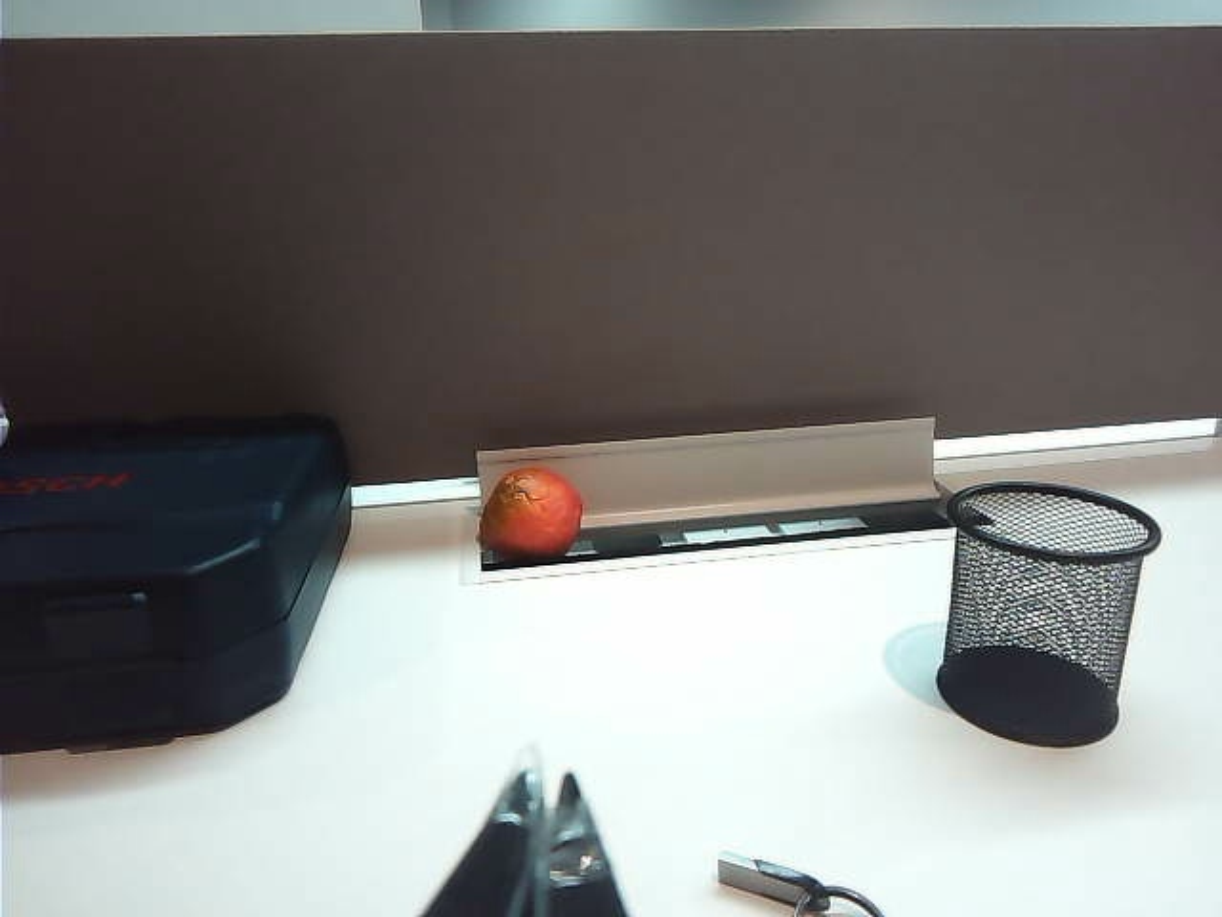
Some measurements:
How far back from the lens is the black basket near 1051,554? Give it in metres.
0.373
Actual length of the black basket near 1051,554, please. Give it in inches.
5.0
